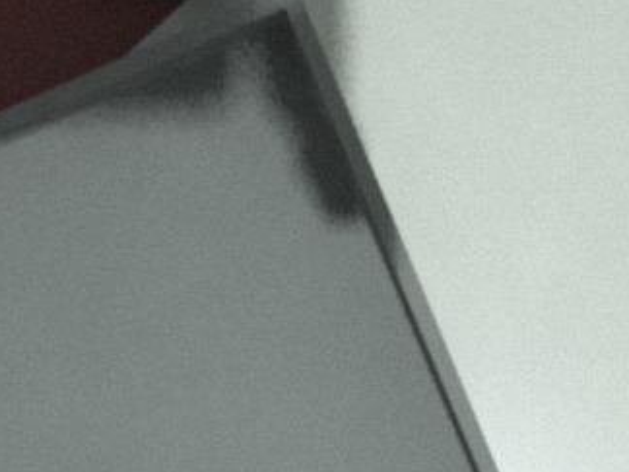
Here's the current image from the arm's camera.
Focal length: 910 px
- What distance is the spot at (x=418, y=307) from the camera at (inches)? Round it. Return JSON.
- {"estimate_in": 8}
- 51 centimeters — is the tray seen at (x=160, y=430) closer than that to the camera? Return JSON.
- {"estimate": true}
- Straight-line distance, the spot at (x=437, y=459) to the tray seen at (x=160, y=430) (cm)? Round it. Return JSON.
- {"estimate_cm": 7}
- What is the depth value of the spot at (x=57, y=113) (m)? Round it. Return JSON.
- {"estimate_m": 0.21}
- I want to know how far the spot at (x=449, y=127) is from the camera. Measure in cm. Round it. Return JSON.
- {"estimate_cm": 23}
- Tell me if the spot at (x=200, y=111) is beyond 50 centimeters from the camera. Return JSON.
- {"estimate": false}
